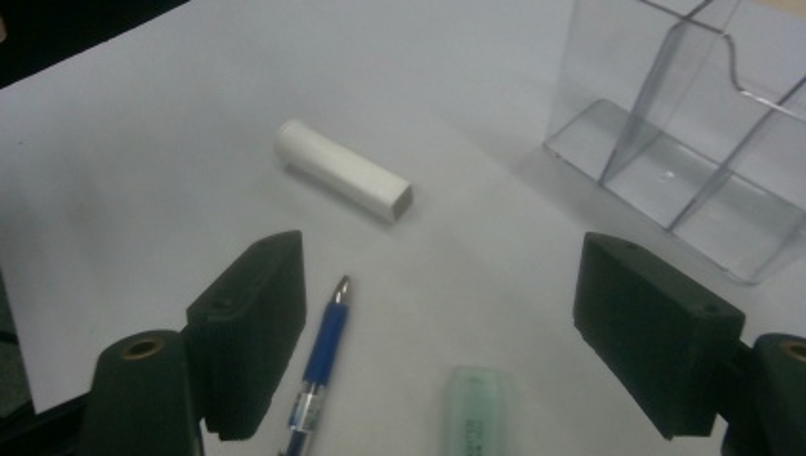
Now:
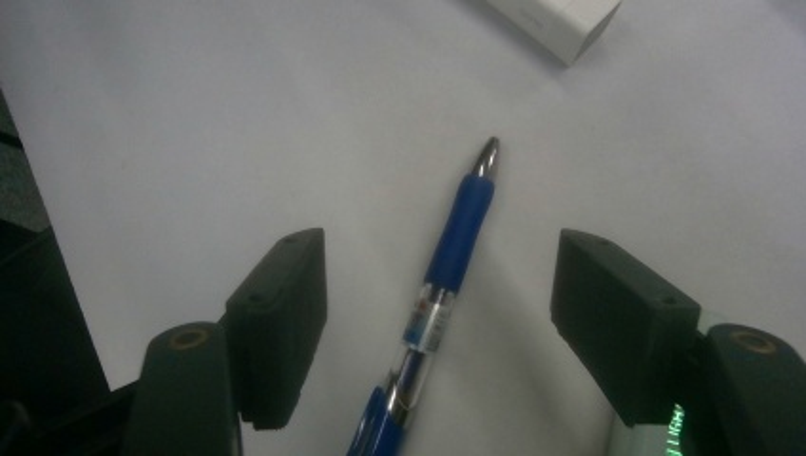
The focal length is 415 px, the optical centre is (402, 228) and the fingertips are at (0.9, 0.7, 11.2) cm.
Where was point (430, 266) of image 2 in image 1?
[306, 369]
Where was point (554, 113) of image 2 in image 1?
[386, 254]
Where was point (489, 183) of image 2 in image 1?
[344, 306]
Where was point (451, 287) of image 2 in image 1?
[321, 381]
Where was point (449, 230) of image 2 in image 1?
[318, 341]
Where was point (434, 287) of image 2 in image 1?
[308, 383]
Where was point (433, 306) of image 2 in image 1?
[307, 396]
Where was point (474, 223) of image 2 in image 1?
[332, 334]
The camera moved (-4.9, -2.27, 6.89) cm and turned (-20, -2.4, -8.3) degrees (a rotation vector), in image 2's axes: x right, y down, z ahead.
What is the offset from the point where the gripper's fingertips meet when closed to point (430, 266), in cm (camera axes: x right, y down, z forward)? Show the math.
Match in image 1: (306, 369)
Lens distortion: small
Corrected for the turn = (306, 369) rotated by (20, 2.4, 8.3) degrees = (320, 206)
Shift in x = 320 − 430 = -110 px
Pixels from centre = 320 − 402 = -82 px
Depth = (focal length × move right − pixels from centre × move ahead) ÷ shift = (415 × (-4.9) − (-82) × 6.89) ÷ (-110) = (-2033.5 − (-564.98)) ÷ (-110) = -1468.52 ÷ (-110) = 13.4 cm
Right of the camera = (x − centre x) × depth ÷ focal length = (430 − 402) × 13.4 ÷ 415 = 0.9 cm
Down from the camera = (y − centre y) × depth ÷ focal length = (266 − 228) × 13.4 ÷ 415 = 1.2 cm
From the fingertips = (right, down, depth) − fingertips = (0.9, 1.2, 13.4) − (0.9, 0.7, 11.2) = (0.0, 0.5, 2.2) cm
Would closing now pinch that exact spot? no
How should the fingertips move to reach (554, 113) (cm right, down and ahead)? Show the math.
Match in image 1: (386, 254)
Lens distortion: small
Corrected for the turn = (386, 254) rotated by (20, 2.4, 8.3) degrees = (410, 105)
Shift in x = 410 − 554 = -144 px
Pixels from centre = 410 − 402 = 8 px
Depth = (focal length × move right − pixels from centre × move ahead) ÷ shift = (415 × (-4.9) − 8 × 6.89) ÷ (-144) = (-2033.5 − 55.12) ÷ (-144) = -2088.62 ÷ (-144) = 14.5 cm
Right of the camera = (x − centre x) × depth ÷ focal length = (554 − 402) × 14.5 ÷ 415 = 5.3 cm
Down from the camera = (y − centre y) × depth ÷ focal length = (113 − 228) × 14.5 ÷ 415 = -4.0 cm
From the fingertips = (right, down, depth) − fingertips = (5.3, -4.0, 14.5) − (0.9, 0.7, 11.2) = (4.4, -4.7, 3.3) cm
Would closing now pinch that exact spot? no
